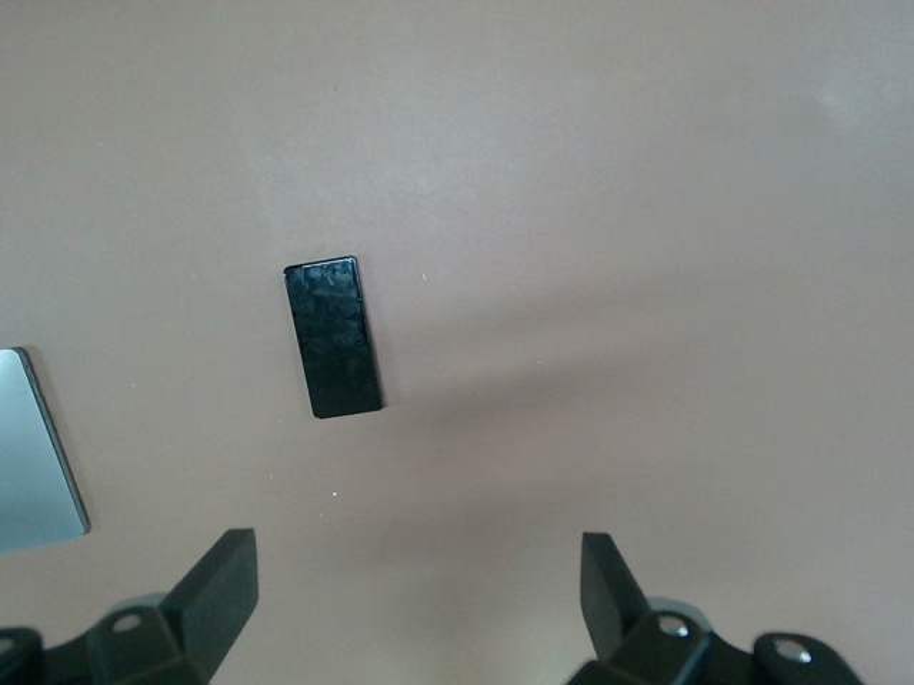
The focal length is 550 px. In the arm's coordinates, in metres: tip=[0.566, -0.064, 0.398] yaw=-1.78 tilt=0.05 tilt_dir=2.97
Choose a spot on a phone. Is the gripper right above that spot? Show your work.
Phone: pixel (324, 288)
Spot straight below the gripper: (445, 338)
Offset right in the image: about -0.117 m
Offset up in the image: about 0.052 m
Image right, in the arm's axes = (cos(yaw), sin(yaw)) = (cos(-1.78), sin(-1.78)) = (-0.208, -0.978)
Image up, in the arm's axes = (-sin(yaw), cos(yaw)) = (0.978, -0.208)
Move = offset right * image right + offset up * image up = -0.117 * (-0.208, -0.978) + 0.052 * (0.978, -0.208) = (0.075, 0.104) m
New position = tip + move = (0.566, -0.064) + (0.075, 0.104) = (0.641, 0.040) m
Distance to move = sqrt(0.075^2 + 0.104^2) = 0.128 m
Lined up (within 0.02 m)? 0.128 >= 0.02, so no
